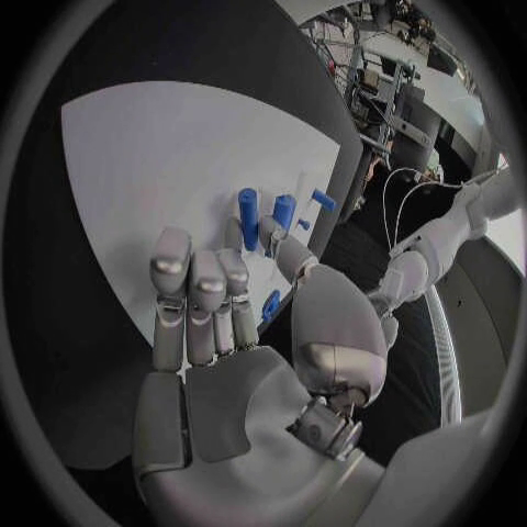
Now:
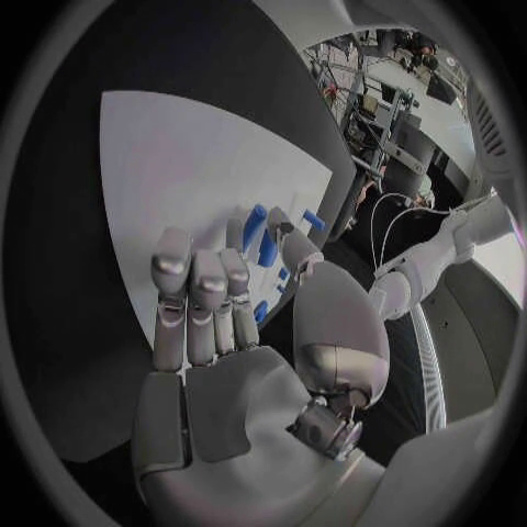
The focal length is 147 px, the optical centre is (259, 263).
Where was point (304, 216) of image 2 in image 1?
[313, 196]
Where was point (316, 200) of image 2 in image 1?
[325, 178]
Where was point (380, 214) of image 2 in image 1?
[391, 191]
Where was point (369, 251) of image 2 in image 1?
[382, 231]
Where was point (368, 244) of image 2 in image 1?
[379, 223]
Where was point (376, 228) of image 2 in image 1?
[387, 206]
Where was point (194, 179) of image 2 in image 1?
[190, 168]
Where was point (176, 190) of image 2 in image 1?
[170, 183]
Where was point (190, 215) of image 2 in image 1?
[189, 209]
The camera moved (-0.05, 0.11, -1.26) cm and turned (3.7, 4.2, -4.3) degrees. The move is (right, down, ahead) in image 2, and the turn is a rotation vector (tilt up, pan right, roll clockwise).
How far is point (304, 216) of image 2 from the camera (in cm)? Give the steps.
Same point in image 1: (313, 196)
Lens distortion: too large to triangulate
Estimated depth ≈ 26.2 cm
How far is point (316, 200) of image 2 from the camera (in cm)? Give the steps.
Same point in image 1: (325, 178)
Lens distortion: too large to triangulate
Estimated depth ≈ 29.3 cm
